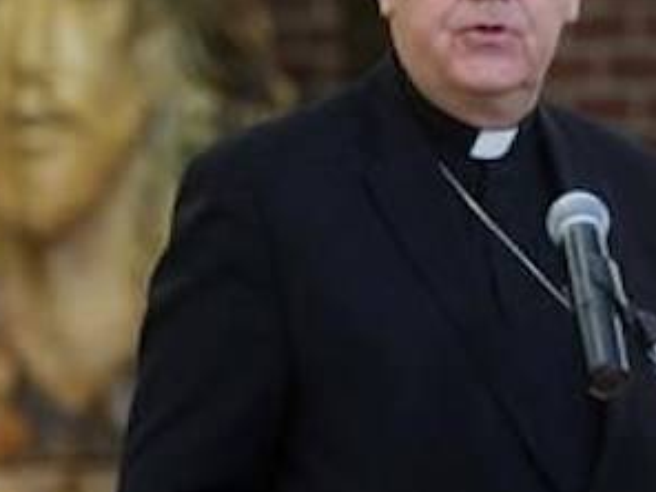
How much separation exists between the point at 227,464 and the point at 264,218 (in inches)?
11.2

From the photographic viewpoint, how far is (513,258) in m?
9.33

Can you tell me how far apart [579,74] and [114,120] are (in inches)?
56.2

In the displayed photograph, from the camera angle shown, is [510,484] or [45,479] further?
[45,479]

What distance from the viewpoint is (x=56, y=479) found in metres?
18.1

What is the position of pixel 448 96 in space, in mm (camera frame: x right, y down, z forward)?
(118, -146, 9249)

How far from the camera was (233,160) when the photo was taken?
933cm

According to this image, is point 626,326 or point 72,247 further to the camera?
point 72,247

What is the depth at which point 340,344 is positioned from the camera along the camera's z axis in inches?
360

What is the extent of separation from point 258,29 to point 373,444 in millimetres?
10024

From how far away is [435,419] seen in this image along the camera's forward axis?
9132mm

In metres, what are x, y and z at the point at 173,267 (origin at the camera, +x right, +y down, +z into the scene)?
(-0.15, 0.02, 9.24)

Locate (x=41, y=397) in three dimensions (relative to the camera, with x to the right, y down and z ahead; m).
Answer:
(-0.56, 0.29, 18.40)

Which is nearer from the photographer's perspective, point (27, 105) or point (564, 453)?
point (564, 453)

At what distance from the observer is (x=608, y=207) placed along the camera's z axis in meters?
9.52

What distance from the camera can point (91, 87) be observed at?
18.1m

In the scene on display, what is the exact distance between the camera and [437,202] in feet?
30.7

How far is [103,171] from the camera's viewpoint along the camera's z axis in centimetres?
1821

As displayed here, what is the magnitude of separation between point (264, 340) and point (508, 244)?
1.19ft

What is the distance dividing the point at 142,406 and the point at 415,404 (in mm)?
281

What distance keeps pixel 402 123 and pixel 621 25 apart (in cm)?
966
